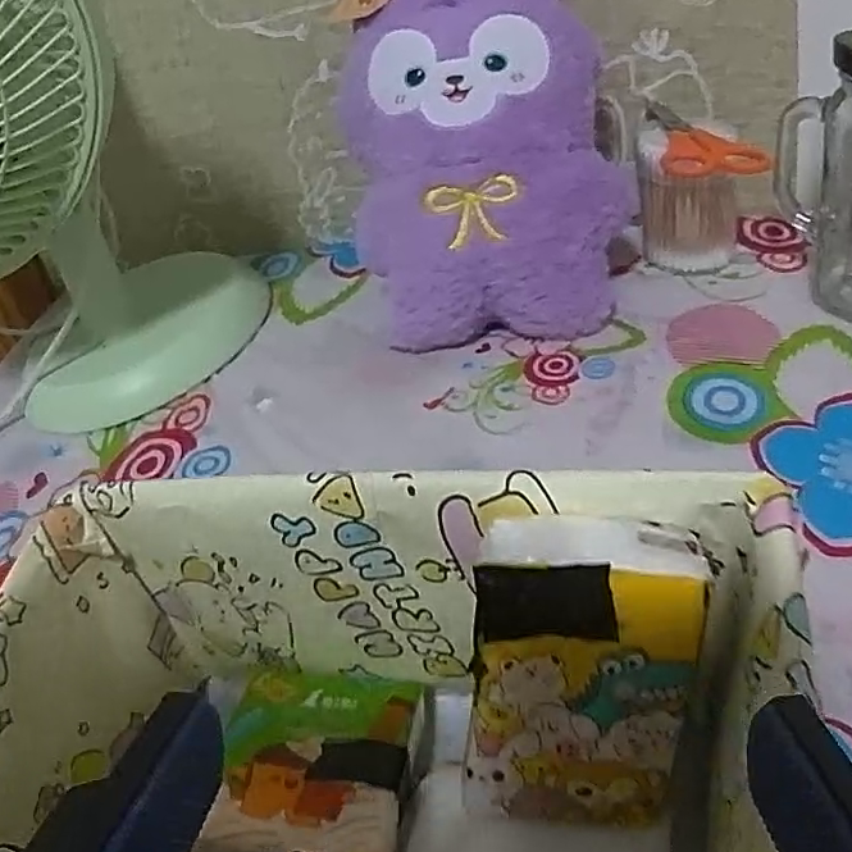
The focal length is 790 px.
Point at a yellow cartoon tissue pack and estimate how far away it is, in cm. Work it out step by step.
Pixel: (592, 610)
Edge pixels: (472, 662), (695, 676)
Size in pixels = √((695 - 472)² + (676 - 662)²) = 223 px
Real size ≈ 4.9 cm
Depth = focal length · real size / size in pixels = 790 · 4.9 / 223 = 17.4 cm
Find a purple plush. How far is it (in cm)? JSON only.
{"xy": [492, 210], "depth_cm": 35.0}
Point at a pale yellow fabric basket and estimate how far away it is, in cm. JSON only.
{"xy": [151, 587], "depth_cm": 22.7}
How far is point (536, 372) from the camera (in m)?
0.372
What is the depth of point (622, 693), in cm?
16.6
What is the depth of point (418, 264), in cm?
36.6
